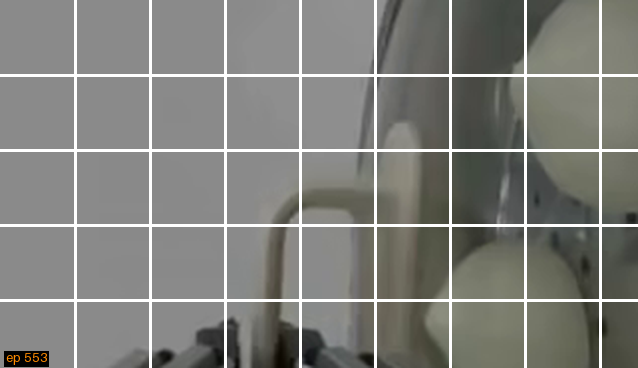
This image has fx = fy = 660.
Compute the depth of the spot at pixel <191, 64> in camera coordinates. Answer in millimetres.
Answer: 466 mm
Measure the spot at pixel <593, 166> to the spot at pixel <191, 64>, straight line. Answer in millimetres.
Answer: 341 mm
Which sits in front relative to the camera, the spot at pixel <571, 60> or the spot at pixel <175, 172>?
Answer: the spot at pixel <571, 60>
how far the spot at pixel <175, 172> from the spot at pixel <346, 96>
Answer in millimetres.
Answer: 139 mm
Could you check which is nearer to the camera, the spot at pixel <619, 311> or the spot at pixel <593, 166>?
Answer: the spot at pixel <593, 166>
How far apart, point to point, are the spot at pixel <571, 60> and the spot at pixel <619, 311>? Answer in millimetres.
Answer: 115 mm
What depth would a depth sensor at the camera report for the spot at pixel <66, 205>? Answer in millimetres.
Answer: 453 mm
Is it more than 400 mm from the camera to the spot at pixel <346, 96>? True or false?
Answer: true
